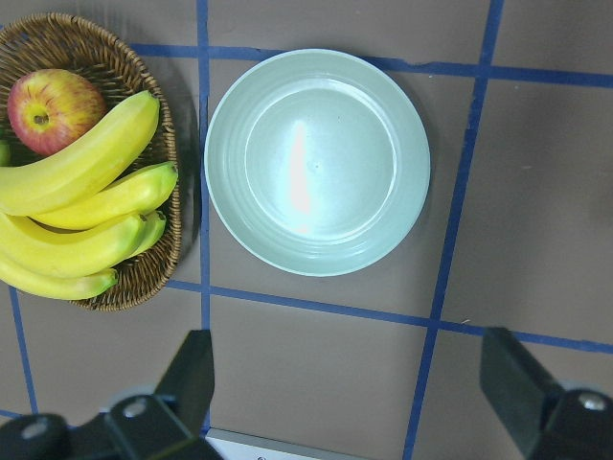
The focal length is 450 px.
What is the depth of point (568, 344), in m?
0.42
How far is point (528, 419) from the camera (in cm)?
11.1
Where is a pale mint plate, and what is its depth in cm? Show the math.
Pixel: (318, 153)
Endpoints: (236, 81), (397, 243)
Size in the image = √((397 − 236)² + (243 − 81)²) = 228 px
Real size ≈ 19.5 cm
Depth = focal length × real size ÷ size in the image = 450 × 19.5 ÷ 228 = 38.5 cm
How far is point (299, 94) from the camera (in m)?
0.38
